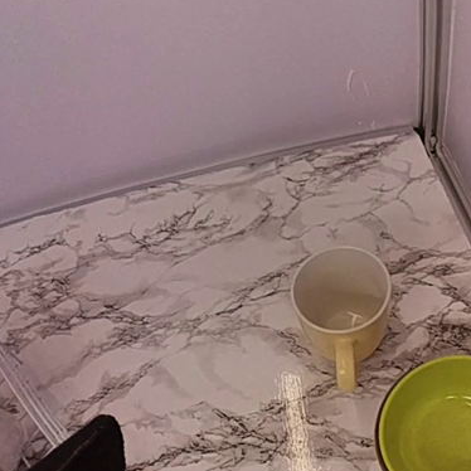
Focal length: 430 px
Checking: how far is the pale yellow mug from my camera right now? 38.7 centimeters
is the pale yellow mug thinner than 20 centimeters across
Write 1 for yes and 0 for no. 1
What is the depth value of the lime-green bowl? 30.3 centimeters
